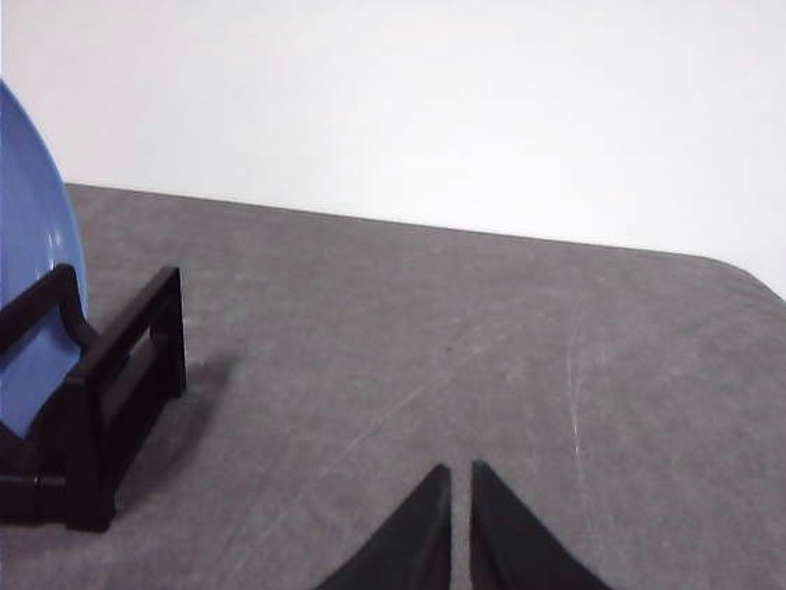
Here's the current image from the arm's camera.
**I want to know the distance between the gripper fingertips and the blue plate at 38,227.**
13.2 in in a straight line.

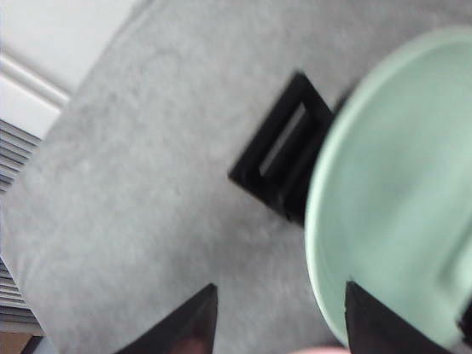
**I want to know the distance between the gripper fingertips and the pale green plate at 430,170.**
6.4 in in a straight line.

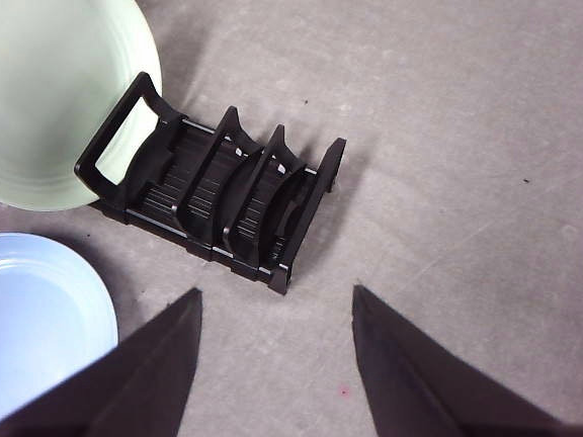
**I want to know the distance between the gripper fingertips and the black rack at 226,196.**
10.1 in in a straight line.

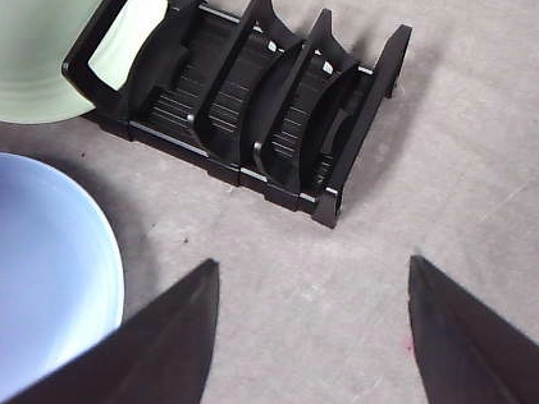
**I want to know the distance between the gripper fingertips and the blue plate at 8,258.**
12.8 in in a straight line.

